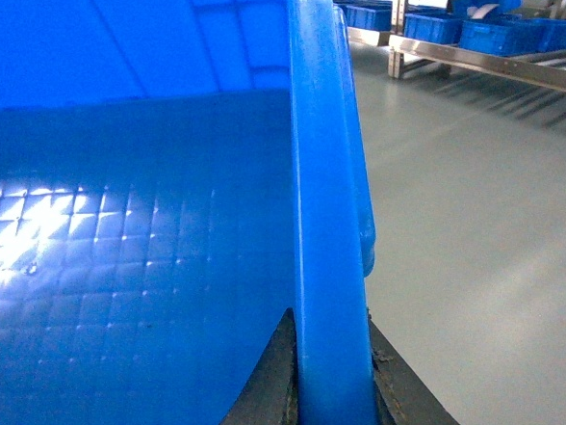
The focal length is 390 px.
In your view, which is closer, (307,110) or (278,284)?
(307,110)

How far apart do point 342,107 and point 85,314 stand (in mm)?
228

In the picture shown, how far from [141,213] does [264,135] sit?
0.107 m

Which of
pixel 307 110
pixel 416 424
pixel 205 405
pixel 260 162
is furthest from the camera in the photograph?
pixel 260 162

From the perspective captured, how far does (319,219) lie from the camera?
3.47 inches

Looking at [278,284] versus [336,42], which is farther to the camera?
[278,284]

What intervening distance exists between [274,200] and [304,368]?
0.203 metres

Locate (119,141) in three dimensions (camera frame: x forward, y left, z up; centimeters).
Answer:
(31.7, 13.2, 5.8)

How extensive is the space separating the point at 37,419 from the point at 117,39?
24.7 cm

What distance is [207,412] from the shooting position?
0.212 meters

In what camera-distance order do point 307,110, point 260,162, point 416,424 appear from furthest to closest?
point 260,162, point 307,110, point 416,424

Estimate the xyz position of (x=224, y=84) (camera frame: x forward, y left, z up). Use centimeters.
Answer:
(30.8, 4.6, 10.0)

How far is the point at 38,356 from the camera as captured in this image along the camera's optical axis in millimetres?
242

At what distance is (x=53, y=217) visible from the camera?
0.960 feet

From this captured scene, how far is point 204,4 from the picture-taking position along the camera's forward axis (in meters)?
0.248

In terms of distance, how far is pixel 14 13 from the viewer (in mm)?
254

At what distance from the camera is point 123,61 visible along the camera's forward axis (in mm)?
291

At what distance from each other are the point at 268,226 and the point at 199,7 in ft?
0.485

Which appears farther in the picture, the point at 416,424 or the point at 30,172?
the point at 30,172

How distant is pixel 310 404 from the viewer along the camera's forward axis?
0.229 feet

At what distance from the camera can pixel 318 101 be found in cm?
10.5

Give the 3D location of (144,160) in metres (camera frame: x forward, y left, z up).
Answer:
(0.305, 0.108, 0.040)

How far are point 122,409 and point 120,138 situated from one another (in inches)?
8.02
